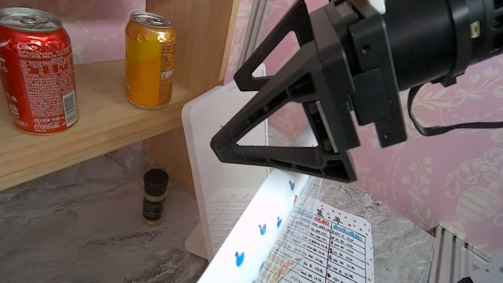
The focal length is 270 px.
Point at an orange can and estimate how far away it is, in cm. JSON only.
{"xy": [151, 39], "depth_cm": 34.7}
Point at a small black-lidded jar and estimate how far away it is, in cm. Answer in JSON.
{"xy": [157, 178], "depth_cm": 46.5}
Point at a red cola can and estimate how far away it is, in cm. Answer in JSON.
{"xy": [27, 36], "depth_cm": 25.1}
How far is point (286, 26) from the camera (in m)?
0.20
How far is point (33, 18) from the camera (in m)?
0.27
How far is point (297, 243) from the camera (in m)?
0.58
